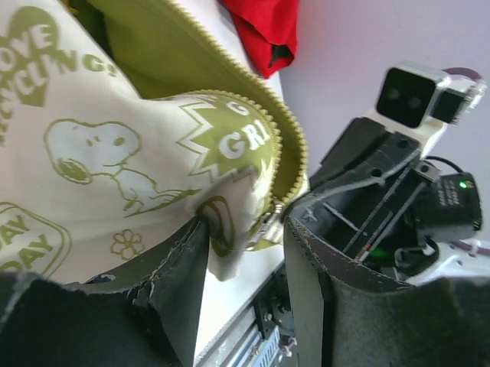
Which side of the fingers is the zipper slider at pixel [268, 219] on, and how far over? Answer in inches. Just the number. Count left as positive.
-0.5
the depth at the zipper slider at pixel [268, 219]? Answer in inches. Just the number.
6.5
